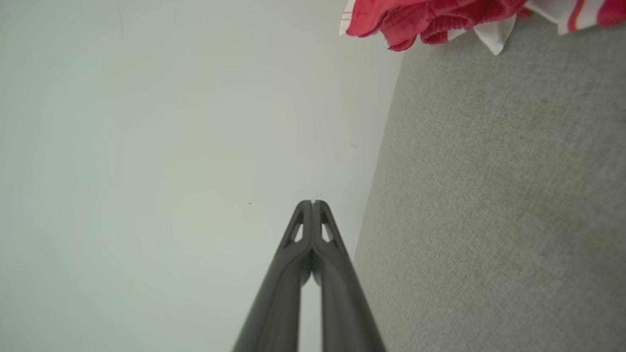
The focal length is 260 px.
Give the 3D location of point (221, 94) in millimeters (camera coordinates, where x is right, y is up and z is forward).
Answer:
(-139, 124, 395)

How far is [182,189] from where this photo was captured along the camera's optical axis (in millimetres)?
432

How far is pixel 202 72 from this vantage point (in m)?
0.39

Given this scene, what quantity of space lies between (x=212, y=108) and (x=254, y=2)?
0.17 metres

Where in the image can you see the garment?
(432, 8)

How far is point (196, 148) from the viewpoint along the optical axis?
1.347 feet

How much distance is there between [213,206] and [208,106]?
0.535 feet

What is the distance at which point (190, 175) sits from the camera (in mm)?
422

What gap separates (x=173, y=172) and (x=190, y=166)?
33 mm

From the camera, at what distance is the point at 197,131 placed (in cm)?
40.5

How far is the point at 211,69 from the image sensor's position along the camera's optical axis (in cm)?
39.2

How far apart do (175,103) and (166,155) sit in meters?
0.09

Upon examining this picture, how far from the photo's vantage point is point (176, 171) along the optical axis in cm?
42.3

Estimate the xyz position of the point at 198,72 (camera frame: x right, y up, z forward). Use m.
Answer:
(-0.175, 0.156, 0.392)

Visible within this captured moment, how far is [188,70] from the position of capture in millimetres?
394
